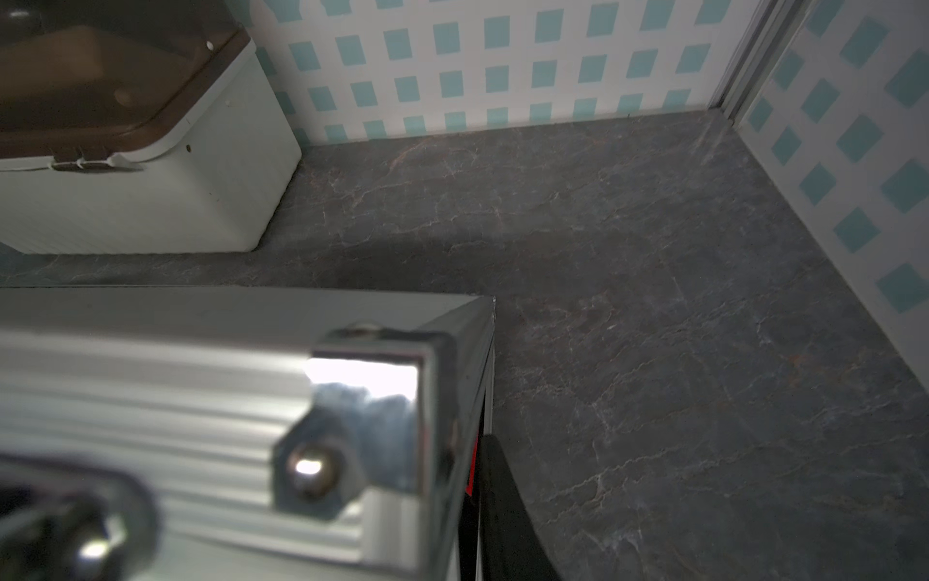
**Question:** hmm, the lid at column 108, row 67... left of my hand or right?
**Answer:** left

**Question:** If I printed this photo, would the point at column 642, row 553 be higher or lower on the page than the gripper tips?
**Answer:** lower

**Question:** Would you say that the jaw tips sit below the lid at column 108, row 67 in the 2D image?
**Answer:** yes

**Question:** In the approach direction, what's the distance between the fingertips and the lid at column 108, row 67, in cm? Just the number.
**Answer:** 19.2

